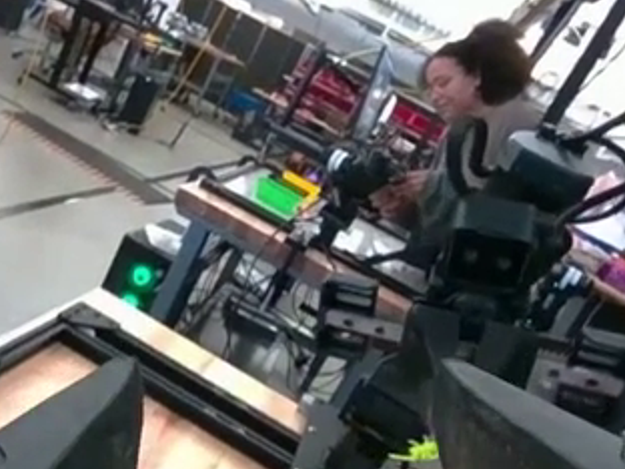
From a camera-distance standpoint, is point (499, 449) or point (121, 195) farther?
point (121, 195)

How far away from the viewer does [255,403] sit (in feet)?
2.64

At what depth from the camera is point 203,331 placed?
2.80 metres

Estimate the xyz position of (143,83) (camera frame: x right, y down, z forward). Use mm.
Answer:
(-1510, -1337, 5711)

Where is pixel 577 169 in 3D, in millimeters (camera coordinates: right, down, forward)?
(165, -40, 434)

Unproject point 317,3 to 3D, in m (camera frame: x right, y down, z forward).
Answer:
(0.019, -1.849, 5.381)

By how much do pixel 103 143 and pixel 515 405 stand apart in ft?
18.84

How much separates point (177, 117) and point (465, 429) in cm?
590.4

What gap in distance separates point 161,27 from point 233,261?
128.52 inches

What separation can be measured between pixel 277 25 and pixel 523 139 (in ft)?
17.36

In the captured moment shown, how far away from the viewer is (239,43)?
18.108 feet

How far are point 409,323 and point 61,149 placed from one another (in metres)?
4.97

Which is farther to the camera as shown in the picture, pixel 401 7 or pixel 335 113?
pixel 401 7

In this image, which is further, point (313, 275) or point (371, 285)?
point (313, 275)

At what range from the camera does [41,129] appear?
5045 mm

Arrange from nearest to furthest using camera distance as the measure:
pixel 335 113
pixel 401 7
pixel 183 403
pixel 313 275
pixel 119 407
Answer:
pixel 119 407 < pixel 183 403 < pixel 313 275 < pixel 335 113 < pixel 401 7

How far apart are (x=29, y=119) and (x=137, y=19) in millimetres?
1264

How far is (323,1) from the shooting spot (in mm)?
5379

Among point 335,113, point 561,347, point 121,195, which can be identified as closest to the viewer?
point 561,347

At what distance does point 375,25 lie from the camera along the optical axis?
5.37m

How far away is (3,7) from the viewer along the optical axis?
582.8 cm

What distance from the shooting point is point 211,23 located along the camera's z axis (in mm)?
5495

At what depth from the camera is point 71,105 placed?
238.14 inches
